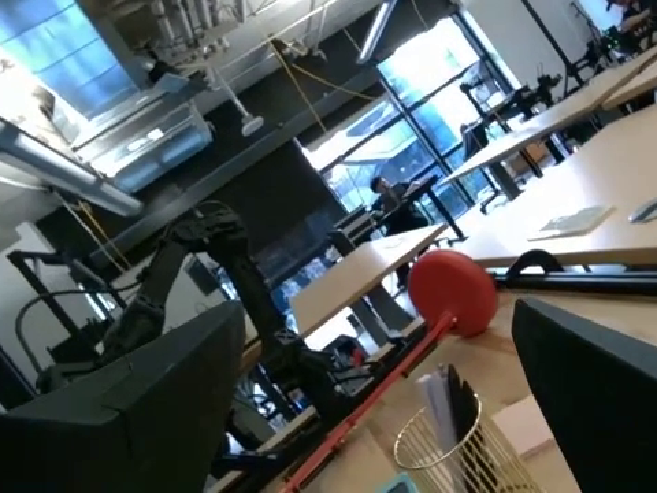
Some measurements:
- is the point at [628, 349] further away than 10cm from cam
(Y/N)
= N
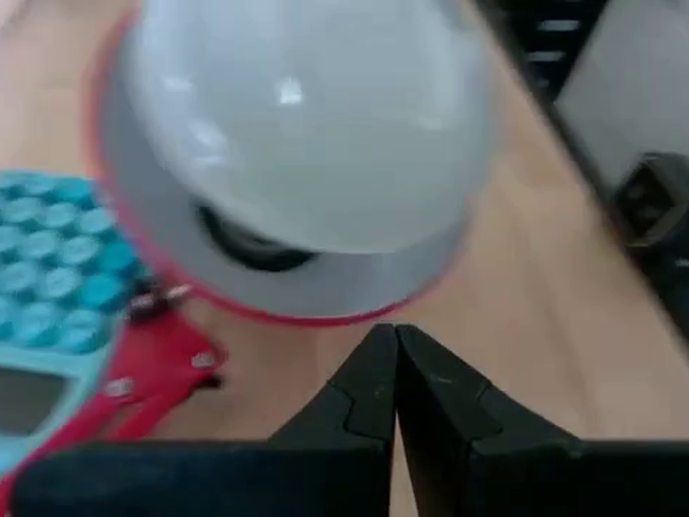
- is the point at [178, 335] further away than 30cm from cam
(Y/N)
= N
